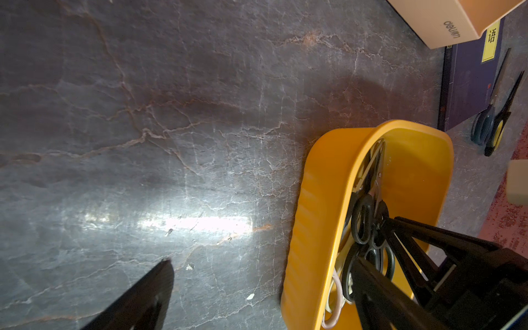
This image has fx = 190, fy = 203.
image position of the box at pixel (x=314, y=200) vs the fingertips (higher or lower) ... Higher.
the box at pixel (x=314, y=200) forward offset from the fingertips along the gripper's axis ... 68 mm.
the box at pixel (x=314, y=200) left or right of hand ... Right.
